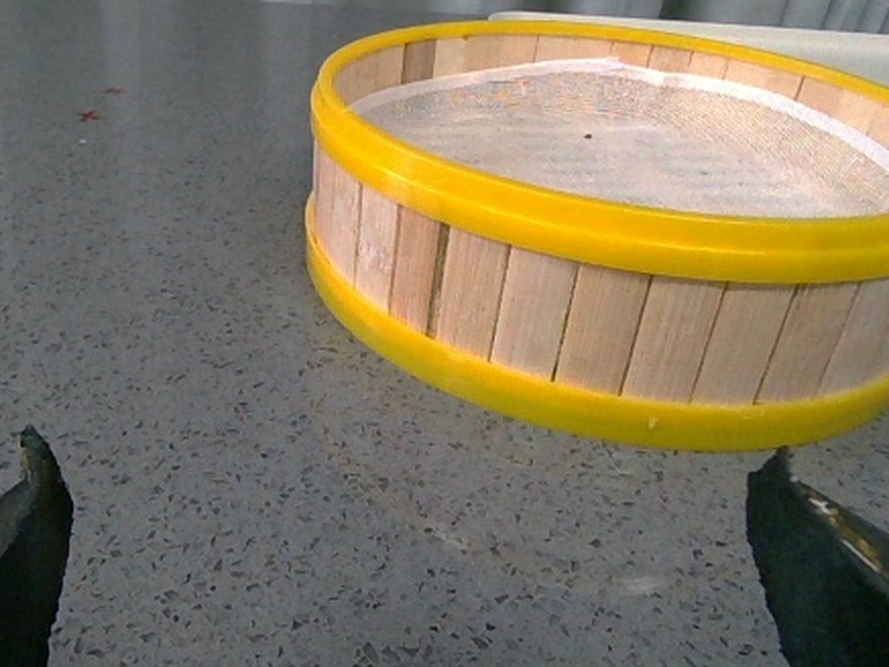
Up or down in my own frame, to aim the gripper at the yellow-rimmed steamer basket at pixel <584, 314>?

down

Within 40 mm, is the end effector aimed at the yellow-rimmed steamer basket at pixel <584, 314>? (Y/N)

N

